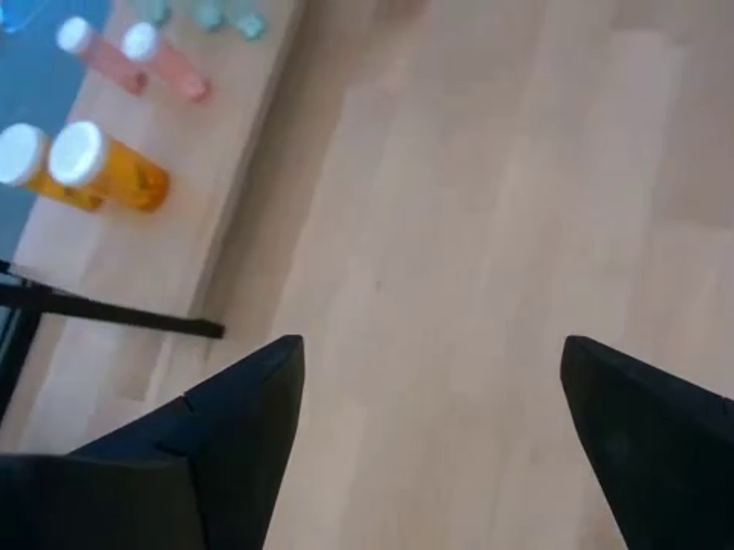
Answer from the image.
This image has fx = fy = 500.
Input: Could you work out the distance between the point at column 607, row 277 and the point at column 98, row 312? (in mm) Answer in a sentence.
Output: Going straight from the point at column 607, row 277 to the point at column 98, row 312 covers 302 mm.
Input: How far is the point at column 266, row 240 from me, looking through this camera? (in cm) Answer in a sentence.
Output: The point at column 266, row 240 sits 39.7 cm from the camera.
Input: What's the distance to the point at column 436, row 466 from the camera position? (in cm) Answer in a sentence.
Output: The camera sees the point at column 436, row 466 at a depth of 31.0 cm.
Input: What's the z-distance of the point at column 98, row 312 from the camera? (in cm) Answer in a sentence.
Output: The point at column 98, row 312 has a depth from the camera of 28.5 cm.
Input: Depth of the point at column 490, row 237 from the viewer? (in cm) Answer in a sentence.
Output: The point at column 490, row 237 appears at a camera distance of 33.2 cm.
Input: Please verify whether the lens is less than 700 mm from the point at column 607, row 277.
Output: yes
